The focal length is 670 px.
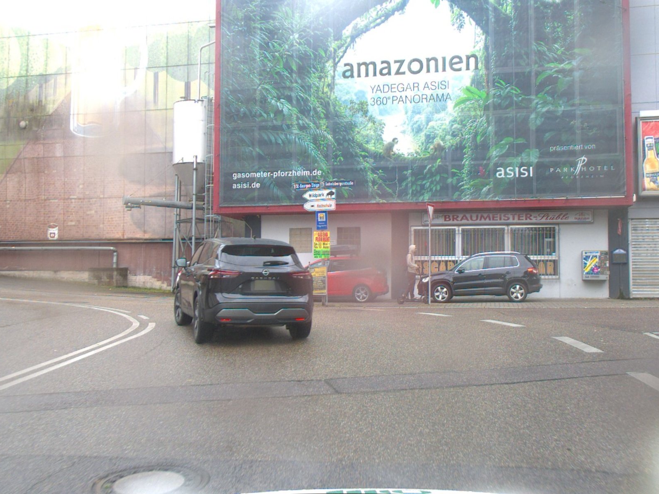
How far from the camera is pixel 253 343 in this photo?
9.79 metres

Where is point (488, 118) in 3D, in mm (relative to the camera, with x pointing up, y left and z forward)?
(4584, -5940, 24728)

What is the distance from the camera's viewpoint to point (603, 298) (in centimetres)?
2380

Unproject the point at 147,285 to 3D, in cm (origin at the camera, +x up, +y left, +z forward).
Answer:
(-203, 1000, 3679)

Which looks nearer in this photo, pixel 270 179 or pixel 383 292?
pixel 383 292

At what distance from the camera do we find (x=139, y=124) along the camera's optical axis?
3763 centimetres

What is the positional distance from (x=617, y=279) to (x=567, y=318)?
1233 cm

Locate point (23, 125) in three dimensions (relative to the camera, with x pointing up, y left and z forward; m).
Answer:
(6.72, 17.70, 38.88)

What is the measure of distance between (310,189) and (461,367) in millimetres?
14968

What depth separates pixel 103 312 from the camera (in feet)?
52.2

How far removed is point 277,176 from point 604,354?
62.3ft

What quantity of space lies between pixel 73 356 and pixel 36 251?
104 feet

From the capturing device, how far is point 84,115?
126 ft

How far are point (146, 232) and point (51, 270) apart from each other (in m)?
6.13

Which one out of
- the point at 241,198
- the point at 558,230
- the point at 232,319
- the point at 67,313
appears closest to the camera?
the point at 232,319

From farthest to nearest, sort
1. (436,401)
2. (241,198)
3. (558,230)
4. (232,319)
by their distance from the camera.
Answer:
(241,198) > (558,230) > (232,319) > (436,401)

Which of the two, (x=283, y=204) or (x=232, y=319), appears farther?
(x=283, y=204)

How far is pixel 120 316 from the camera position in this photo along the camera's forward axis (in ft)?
48.9

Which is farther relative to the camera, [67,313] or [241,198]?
[241,198]

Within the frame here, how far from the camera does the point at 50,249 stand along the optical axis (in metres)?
37.7

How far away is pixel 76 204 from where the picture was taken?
126 ft

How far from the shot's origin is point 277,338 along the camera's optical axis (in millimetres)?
9778

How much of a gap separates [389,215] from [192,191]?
39.3 ft
